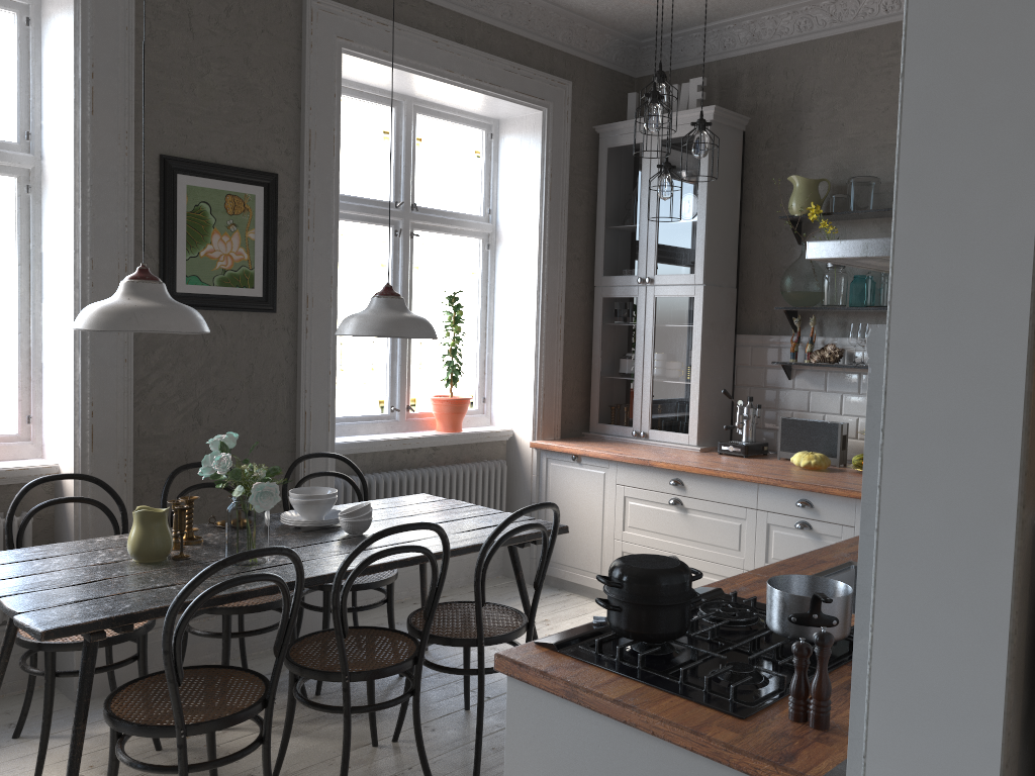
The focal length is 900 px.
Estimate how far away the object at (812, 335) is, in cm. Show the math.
Opposite edges: (814, 314), (807, 362)
Actual size ≈ 26.4 cm
Size in pixels = √((814 - 807)² + (362 - 314)²) = 49 px
Distance from the camera = focal length · actual size / size in pixels = 900 · 26.4 / 49 = 484.9 cm
